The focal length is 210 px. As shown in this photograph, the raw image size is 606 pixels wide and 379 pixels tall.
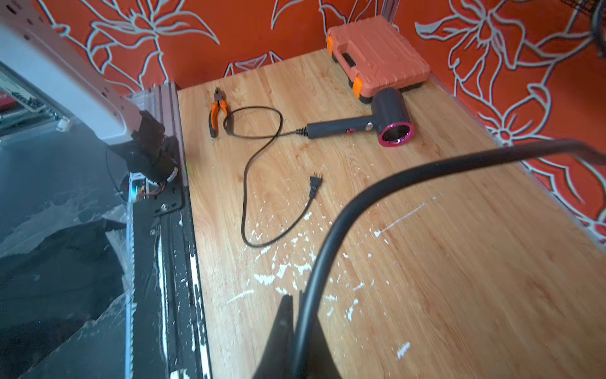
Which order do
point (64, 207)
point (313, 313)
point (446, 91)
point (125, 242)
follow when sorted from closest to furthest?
point (313, 313), point (125, 242), point (64, 207), point (446, 91)

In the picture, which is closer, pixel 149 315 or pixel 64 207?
pixel 149 315

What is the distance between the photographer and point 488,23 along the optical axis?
18.69 inches

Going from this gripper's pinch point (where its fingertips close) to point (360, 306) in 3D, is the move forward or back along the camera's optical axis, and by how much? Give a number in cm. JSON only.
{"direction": "forward", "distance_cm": 26.8}

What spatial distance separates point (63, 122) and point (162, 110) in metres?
0.262

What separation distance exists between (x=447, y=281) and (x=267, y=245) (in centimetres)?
33.1

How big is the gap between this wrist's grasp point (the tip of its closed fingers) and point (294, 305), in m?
0.307

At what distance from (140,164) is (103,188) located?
18.3 cm

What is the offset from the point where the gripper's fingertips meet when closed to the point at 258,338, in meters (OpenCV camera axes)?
(-0.063, 0.186, 0.255)

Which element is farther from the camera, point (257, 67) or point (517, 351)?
point (257, 67)

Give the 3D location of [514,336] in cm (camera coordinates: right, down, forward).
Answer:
(34.5, 22.4, 33.5)

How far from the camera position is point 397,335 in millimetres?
342

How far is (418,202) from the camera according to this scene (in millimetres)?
442

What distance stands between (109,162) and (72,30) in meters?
0.290

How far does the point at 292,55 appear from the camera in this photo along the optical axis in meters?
0.726

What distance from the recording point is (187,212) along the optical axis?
459mm

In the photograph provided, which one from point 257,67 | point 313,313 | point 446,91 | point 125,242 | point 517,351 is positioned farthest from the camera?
point 257,67

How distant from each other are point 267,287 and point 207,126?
40.8 centimetres

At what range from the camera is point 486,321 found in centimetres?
34.5

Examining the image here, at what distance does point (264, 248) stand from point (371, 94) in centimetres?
43.2

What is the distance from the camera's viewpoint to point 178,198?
0.466 m

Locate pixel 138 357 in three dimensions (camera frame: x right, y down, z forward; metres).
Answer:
(-0.257, 0.262, 0.345)

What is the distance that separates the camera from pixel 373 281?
1.246 ft

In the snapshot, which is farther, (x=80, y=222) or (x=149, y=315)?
(x=80, y=222)

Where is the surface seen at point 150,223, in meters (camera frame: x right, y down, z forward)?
(-0.307, 0.077, 0.447)

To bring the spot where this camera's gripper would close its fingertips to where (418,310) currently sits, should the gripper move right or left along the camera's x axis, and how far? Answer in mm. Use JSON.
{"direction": "right", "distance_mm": 205}

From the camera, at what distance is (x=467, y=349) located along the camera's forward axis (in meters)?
0.331
